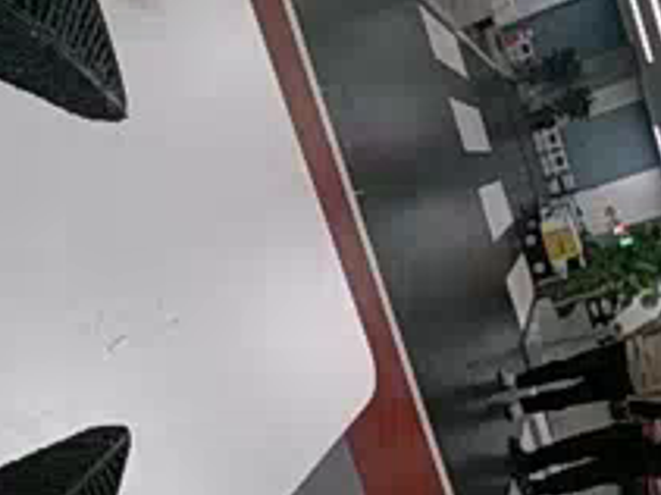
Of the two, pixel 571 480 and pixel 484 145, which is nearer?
pixel 571 480

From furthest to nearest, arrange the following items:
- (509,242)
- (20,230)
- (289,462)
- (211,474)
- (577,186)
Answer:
(577,186) → (509,242) → (289,462) → (211,474) → (20,230)

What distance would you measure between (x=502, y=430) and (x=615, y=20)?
9628 mm

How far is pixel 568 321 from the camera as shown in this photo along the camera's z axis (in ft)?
28.441

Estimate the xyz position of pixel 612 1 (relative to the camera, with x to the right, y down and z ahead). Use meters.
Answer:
(4.992, -4.353, 11.738)

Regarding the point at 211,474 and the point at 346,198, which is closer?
the point at 211,474

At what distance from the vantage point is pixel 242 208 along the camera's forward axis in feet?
1.682

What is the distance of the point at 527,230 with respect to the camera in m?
9.021

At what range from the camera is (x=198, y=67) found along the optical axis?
516 mm

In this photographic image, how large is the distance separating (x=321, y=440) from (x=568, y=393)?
4828 millimetres

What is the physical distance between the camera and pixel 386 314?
10.385ft

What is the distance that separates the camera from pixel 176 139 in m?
0.463

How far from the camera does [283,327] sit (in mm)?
515

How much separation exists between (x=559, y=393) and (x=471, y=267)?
3.797ft

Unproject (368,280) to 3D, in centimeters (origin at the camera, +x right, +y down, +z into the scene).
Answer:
(17.6, 15.1, 309.1)

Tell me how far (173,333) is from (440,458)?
3112mm

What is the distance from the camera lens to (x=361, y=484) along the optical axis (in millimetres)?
2396

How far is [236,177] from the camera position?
0.517 metres

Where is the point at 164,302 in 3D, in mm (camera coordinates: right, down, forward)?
(-94, 32, 399)

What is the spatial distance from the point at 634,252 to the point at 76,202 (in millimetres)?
8910

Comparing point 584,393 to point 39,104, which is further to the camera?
point 584,393

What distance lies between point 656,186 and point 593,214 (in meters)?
1.208

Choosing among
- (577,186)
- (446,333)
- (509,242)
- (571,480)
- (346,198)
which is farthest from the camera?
(577,186)
